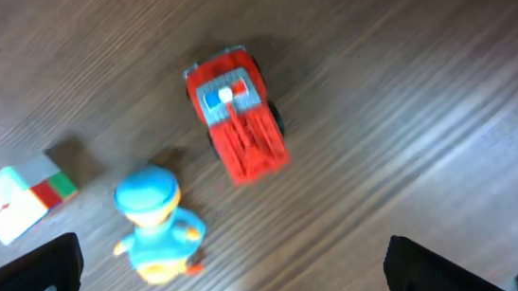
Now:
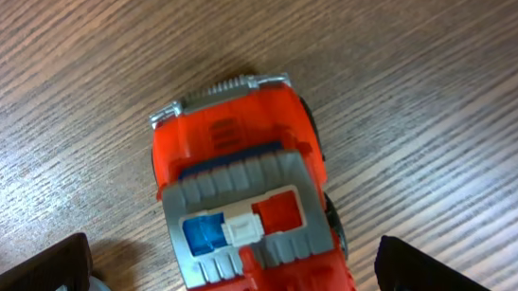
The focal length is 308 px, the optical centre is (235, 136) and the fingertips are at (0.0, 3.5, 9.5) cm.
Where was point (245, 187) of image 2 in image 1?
[224, 82]
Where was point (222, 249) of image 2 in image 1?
[219, 105]
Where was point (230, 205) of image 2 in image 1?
[220, 87]
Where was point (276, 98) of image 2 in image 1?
[237, 54]
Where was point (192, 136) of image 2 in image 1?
[203, 73]
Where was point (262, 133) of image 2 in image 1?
[230, 66]
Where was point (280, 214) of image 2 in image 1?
[238, 88]
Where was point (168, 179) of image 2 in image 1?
[196, 88]
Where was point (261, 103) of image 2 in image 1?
[229, 56]
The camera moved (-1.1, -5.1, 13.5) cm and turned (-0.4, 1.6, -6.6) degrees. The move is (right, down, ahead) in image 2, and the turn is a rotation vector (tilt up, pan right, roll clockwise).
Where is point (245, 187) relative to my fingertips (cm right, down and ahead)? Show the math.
Match in image 1: (224, 82)
Lens distortion: small
Without the rotation = (224, 82) rotated by (0.4, -1.6, 6.6) degrees = (222, 78)
Shift in y = 78 - 187 = -109 px
Pixels from centre = 78 - 136 = -58 px
Depth = (focal length * move down - pixels from centre * move ahead) / shift = (308 * (-5.1) - (-58) * 13.5) / (-109) = (-1570.8 - (-783)) / (-109) = -787.8 / (-109) = 7.2 cm
Right of the camera = (x - centre x) * depth / focal length = (245 - 235) * 7.2 / 308 = 0.2 cm
Down from the camera = (y - centre y) * depth / focal length = (187 - 136) * 7.2 / 308 = 1.2 cm
Offset = (right, down, depth) - fingertips = (0.2, 1.2, 7.2) - (0.0, 3.5, 9.5) = (0.2, -2.3, -2.3) cm
Would the fingertips close on that exact spot? no
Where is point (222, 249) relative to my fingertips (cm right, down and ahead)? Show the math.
Match in image 1: (219, 105)
Lens distortion: small
Without the rotation = (219, 105) rotated by (0.4, -1.6, 6.6) degrees = (214, 101)
Shift in y = 101 - 249 = -148 px
Pixels from centre = 101 - 136 = -35 px
Depth = (focal length * move down - pixels from centre * move ahead) / shift = (308 * (-5.1) - (-35) * 13.5) / (-148) = (-1570.8 - (-472.5)) / (-148) = -1098.3 / (-148) = 7.4 cm
Right of the camera = (x - centre x) * depth / focal length = (222 - 235) * 7.4 / 308 = -0.3 cm
Down from the camera = (y - centre y) * depth / focal length = (249 - 136) * 7.4 / 308 = 2.7 cm
Offset = (right, down, depth) - fingertips = (-0.3, 2.7, 7.4) - (0.0, 3.5, 9.5) = (-0.3, -0.8, -2.1) cm
Would the fingertips close on that exact spot? maybe
